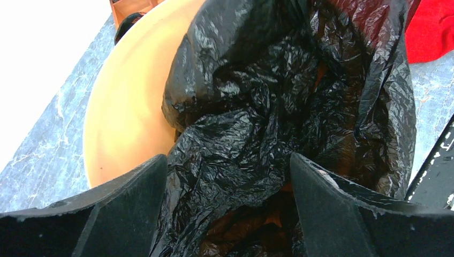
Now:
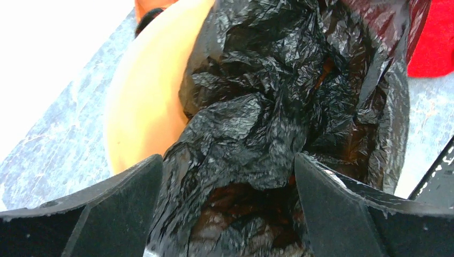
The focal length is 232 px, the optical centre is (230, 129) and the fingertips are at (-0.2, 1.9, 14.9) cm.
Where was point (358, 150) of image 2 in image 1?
[363, 165]
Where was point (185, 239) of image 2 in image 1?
out of view
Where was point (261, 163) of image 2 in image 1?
[257, 183]
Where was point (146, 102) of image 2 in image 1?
[128, 121]
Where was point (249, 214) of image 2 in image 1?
[247, 239]
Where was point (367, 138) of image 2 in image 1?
[371, 153]
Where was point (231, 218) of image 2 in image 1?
[226, 245]
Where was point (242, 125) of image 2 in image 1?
[234, 143]
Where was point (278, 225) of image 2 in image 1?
[277, 251]
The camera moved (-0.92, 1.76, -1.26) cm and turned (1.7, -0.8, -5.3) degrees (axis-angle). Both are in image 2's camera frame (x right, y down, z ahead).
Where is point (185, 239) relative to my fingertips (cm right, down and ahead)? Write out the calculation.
Match in image 1: out of view, so can't triangulate
Depth ≈ 15.7 cm
Right of the camera = (x - centre x) · depth / focal length = (185 - 230) · 15.7 / 232 = -3.0 cm
Down from the camera = (y - centre y) · depth / focal length = (239 - 129) · 15.7 / 232 = 7.4 cm
From the fingertips = (right, down, depth) - fingertips = (-3.0, 7.4, 15.7) - (-0.2, 1.9, 14.9) = (-2.8, 5.5, 0.8) cm
If I closed now, would that point be between the fingertips? no
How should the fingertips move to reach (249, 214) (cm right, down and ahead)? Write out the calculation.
Match in image 1: (247, 239)
Lens distortion: small
Corrected for the turn = (247, 239) rotated by (-1.7, 0.8, 5.3) degrees = (240, 249)
Disparity in y = 249 - 214 = 35 px
Pixels from centre = 249 - 129 = 120 px
Depth = (focal length · move down - pixels from centre · move ahead) / disparity = (232 · 1.76 - 120 · (-1.26)) / 35 = (408.32 - (-151.2)) / 35 = 559.52 / 35 = 16.0 cm
Right of the camera = (x - centre x) · depth / focal length = (249 - 230) · 16.0 / 232 = 1.3 cm
Down from the camera = (y - centre y) · depth / focal length = (214 - 129) · 16.0 / 232 = 5.9 cm
From the fingertips = (right, down, depth) - fingertips = (1.3, 5.9, 16.0) - (-0.2, 1.9, 14.9) = (1.5, 4.0, 1.1) cm
If I closed now, would that point be between the fingertips? no
